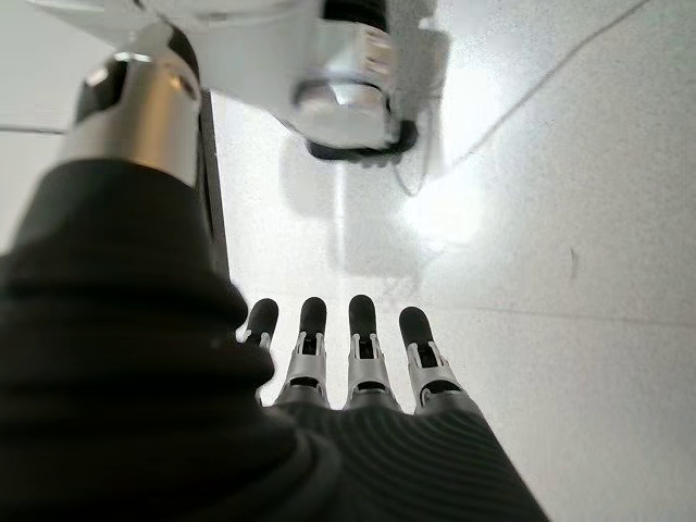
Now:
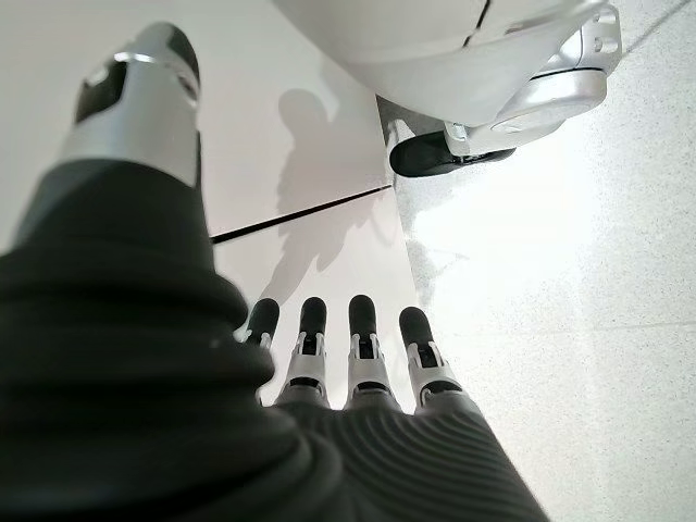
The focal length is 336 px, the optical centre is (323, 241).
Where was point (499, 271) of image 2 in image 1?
[308, 230]
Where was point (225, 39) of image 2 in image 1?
out of view
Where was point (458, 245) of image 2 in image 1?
[280, 202]
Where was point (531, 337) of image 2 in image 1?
[323, 287]
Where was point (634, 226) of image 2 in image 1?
[403, 208]
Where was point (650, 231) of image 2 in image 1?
[413, 213]
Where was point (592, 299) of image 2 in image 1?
[368, 262]
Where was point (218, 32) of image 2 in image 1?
out of view
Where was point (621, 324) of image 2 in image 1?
[384, 285]
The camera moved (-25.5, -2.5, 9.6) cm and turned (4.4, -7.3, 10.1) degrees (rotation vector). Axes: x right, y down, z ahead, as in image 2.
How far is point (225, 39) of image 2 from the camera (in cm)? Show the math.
In image 1: out of view, so can't triangulate
Estimated depth ≈ 18.6 cm
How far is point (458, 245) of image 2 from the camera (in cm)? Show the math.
In image 1: (280, 202)
Lens distortion: small
Without the rotation = (280, 202) rotated by (-4.4, 7.3, -10.1) degrees = (319, 232)
Disparity in x = 319 - 458 = -139 px
Pixels from centre = 319 - 323 = -4 px
Depth = (focal length × move right - pixels from centre × move ahead) / disparity = (336 × (-25.5) - (-4) × 9.6) / (-139) = (-8568 - (-38.4)) / (-139) = -8529.6 / (-139) = 61.4 cm
